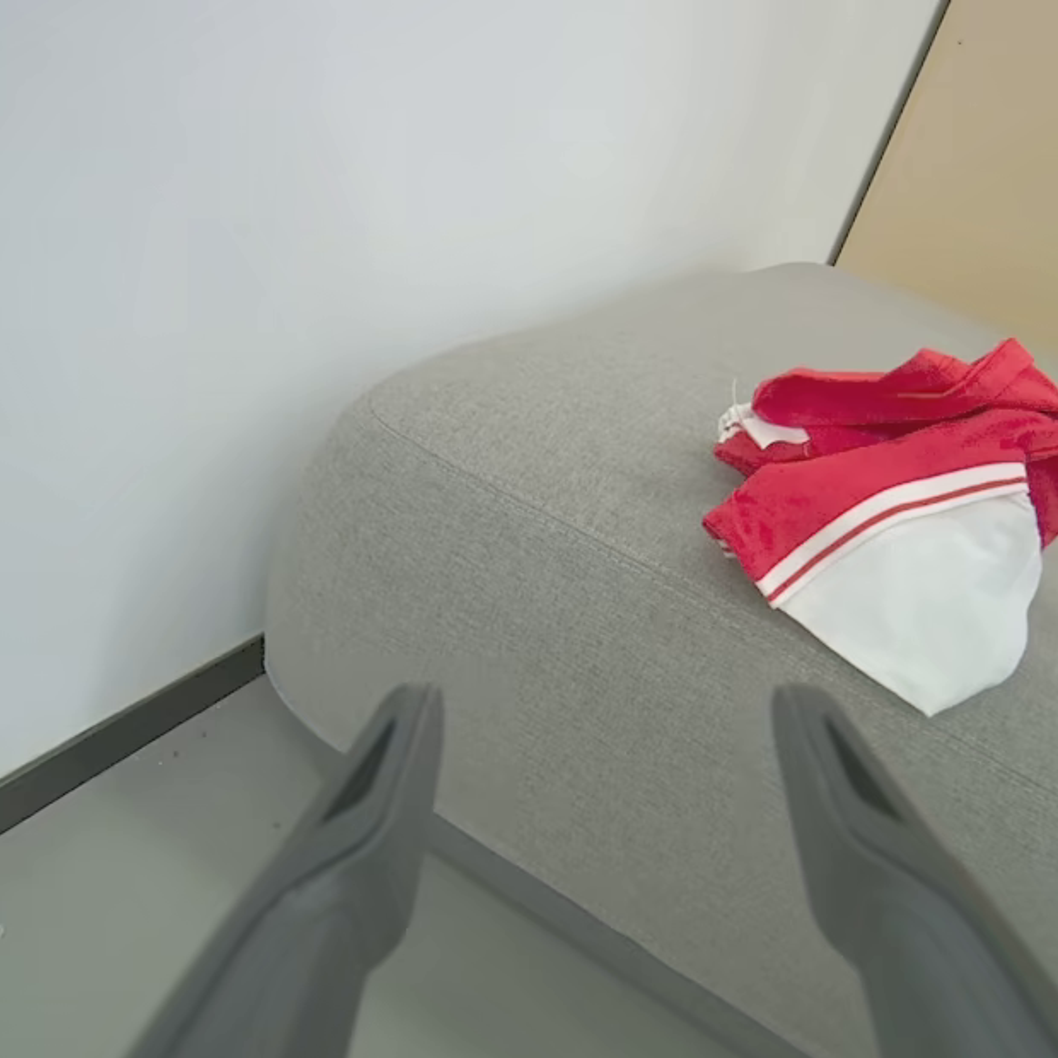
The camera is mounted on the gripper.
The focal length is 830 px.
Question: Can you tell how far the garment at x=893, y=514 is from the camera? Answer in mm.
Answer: 391 mm

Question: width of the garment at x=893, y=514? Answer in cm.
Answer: 16.6 cm

